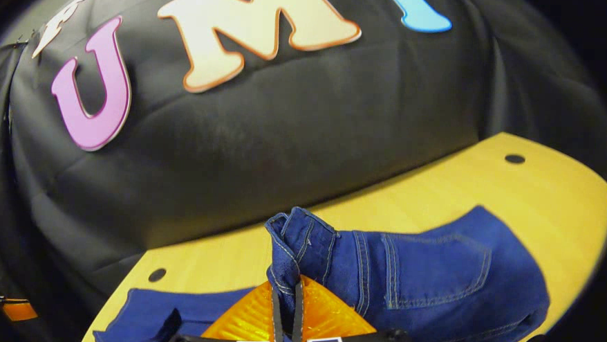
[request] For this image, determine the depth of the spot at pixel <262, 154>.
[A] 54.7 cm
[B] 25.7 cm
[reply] A
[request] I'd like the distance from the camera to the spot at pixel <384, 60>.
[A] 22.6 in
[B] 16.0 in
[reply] B
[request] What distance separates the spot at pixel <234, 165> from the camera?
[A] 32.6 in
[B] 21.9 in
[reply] B
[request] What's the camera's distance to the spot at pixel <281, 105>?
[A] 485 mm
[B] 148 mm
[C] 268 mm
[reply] A
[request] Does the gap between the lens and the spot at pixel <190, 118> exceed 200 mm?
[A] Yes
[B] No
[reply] A
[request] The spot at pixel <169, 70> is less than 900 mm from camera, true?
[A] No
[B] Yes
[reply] B
